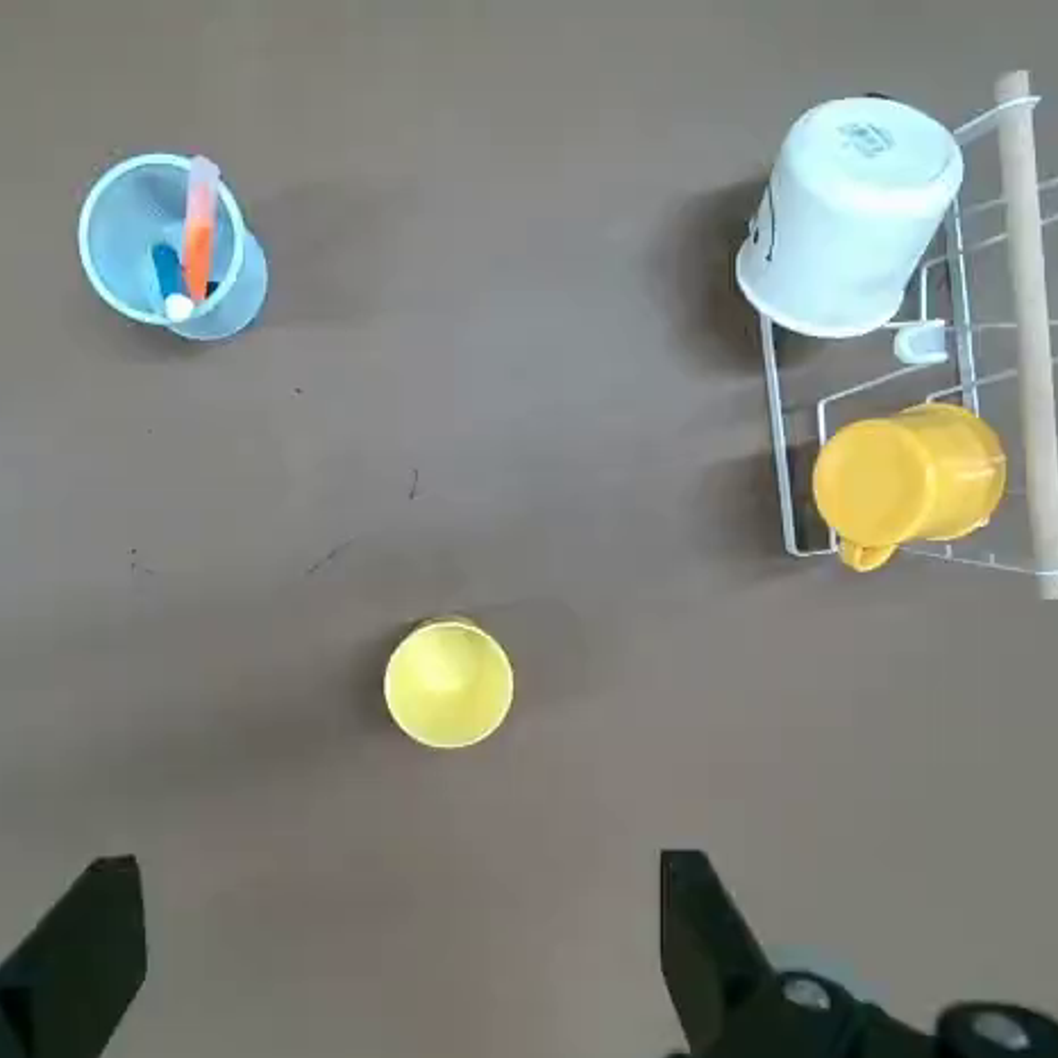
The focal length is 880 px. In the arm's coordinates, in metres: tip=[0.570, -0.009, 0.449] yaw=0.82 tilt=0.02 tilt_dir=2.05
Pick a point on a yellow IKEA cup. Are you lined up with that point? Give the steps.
Yellow IKEA cup: at (916, 475)
Spot straight below the gripper: (442, 566)
Gap right in the picture: about 0.234 m
Gap up in the picture: about 0.060 m
Picture right, in the arm's axes = (cos(yaw), sin(yaw)) = (cos(0.82), sin(0.82)) = (0.682, 0.731)
Picture up, in the arm's axes = (-sin(yaw), cos(yaw)) = (-0.731, 0.682)
Move = gap right * picture right + gap up * picture up = 0.234 * (0.682, 0.731) + 0.060 * (-0.731, 0.682) = (0.116, 0.212) m
Target = tip + move = (0.570, -0.009) + (0.116, 0.212) = (0.686, 0.203) m
Length of the move = sqrt(0.116^2 + 0.212^2) = 0.242 m
Lined up (within 0.02 m)? 0.242 >= 0.02, so no
